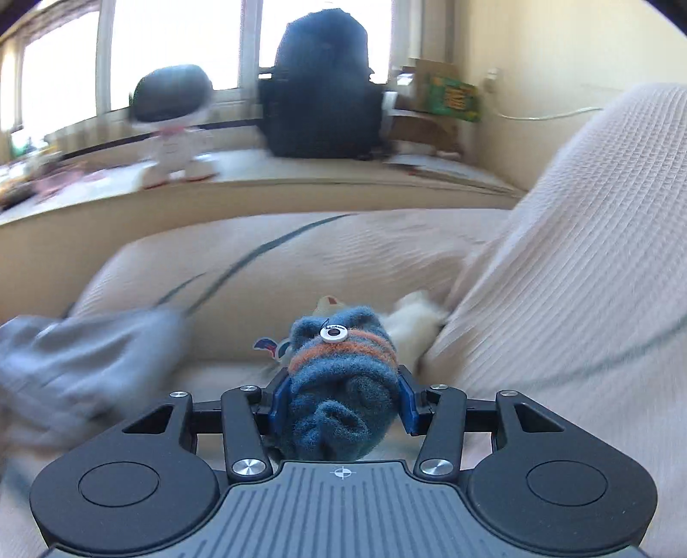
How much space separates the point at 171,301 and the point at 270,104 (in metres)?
0.669

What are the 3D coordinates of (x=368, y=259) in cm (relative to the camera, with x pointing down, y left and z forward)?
(-4.9, -2.8, 41.9)

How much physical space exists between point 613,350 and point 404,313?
0.214 metres

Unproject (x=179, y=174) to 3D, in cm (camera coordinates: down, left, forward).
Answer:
(-27.4, 37.2, 60.7)

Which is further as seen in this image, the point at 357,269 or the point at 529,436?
the point at 357,269

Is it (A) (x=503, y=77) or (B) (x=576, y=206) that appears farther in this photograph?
(A) (x=503, y=77)

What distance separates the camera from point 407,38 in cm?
93.3

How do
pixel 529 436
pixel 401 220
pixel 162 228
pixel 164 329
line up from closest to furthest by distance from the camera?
pixel 529 436 < pixel 164 329 < pixel 401 220 < pixel 162 228

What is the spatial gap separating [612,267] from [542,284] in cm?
7.2

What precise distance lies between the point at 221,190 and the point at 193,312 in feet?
1.111

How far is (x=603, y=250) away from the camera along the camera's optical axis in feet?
0.672

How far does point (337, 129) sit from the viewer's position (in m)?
0.799

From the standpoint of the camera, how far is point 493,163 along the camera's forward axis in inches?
34.28

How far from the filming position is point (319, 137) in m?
0.799

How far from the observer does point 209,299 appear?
1.215ft

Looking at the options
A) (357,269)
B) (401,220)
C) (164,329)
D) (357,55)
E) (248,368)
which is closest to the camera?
(164,329)

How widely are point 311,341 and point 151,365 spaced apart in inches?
8.65

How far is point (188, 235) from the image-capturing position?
483mm

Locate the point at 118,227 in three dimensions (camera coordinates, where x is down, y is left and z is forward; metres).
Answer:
(-0.161, 0.523, 0.589)

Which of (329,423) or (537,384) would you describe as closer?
(329,423)

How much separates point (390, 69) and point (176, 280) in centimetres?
112.6

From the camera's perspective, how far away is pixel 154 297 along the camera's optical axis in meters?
0.366

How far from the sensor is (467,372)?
0.933ft
